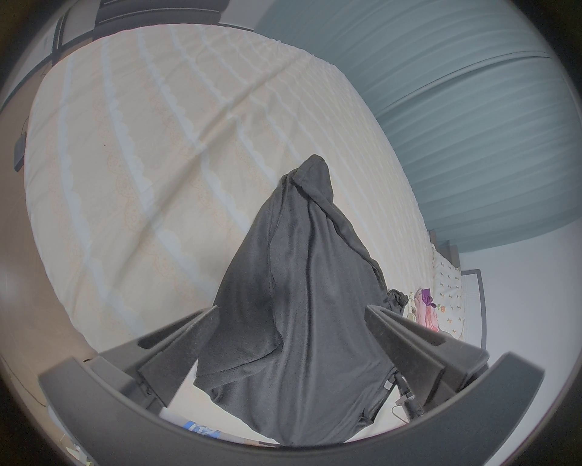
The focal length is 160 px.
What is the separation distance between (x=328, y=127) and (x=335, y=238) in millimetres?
303

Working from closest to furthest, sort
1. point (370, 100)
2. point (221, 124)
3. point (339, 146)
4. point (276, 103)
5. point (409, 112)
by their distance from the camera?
1. point (221, 124)
2. point (276, 103)
3. point (339, 146)
4. point (409, 112)
5. point (370, 100)

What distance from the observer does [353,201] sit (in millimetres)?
341

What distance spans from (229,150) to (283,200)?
3.85 inches

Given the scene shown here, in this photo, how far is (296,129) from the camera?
0.897ft

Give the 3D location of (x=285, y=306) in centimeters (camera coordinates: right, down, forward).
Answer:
(-0.5, 9.0, 18.2)

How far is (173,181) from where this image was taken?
0.443ft

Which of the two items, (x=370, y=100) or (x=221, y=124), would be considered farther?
(x=370, y=100)

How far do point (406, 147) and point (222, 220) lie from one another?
156.3cm

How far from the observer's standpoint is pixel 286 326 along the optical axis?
0.575ft

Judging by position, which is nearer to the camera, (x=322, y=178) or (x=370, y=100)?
(x=322, y=178)

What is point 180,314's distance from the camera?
0.387ft

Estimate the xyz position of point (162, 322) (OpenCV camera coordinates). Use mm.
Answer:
(-117, 82, 105)

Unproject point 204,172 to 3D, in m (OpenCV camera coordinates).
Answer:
(-0.097, -0.069, 0.159)

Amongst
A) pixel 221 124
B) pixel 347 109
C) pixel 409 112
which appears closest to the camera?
pixel 221 124

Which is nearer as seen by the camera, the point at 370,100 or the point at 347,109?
the point at 347,109

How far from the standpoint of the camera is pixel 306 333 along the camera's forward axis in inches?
7.51

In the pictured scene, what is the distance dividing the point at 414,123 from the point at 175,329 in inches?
64.38

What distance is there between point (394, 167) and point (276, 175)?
0.85m

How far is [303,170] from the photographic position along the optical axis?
0.24 meters

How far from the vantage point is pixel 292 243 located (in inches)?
8.13

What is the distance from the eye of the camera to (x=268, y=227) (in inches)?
7.43

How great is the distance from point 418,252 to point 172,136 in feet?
3.32
